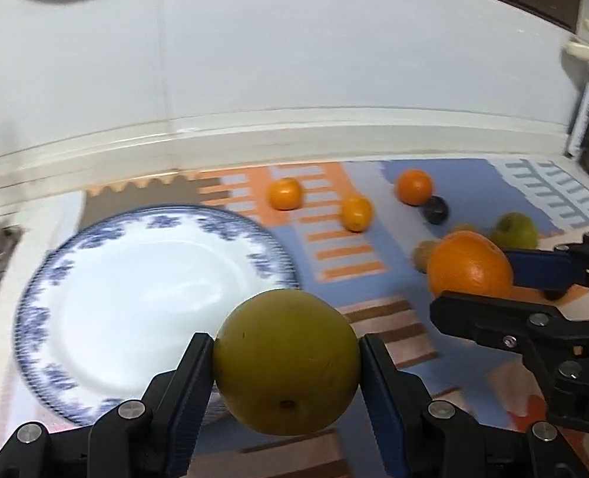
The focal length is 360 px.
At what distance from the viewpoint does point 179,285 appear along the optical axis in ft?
0.85

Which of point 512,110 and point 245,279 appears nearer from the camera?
point 245,279

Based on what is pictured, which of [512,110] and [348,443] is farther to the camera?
[512,110]

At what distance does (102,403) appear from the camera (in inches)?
6.76

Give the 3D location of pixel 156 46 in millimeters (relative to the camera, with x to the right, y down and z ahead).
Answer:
(-143, -203, 321)

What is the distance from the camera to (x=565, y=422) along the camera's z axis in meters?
0.07

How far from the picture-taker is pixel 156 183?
14.51 inches

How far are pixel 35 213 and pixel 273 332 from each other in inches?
14.77

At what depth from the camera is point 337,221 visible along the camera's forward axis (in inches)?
13.34

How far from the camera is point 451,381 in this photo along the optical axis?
0.21m

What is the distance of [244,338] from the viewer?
10.3cm

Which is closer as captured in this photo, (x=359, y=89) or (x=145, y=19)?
(x=145, y=19)

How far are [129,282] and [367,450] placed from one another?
8.10 inches

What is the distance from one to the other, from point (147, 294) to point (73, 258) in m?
0.09

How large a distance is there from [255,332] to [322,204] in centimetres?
26.6

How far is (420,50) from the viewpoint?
0.40m

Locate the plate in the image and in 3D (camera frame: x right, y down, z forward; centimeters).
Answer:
(102, 379), at (-11.9, 8.7, 19.0)

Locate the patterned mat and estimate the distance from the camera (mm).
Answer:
(349,256), 300 mm

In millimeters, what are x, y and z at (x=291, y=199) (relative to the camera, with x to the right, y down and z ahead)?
(-3, -37, 338)
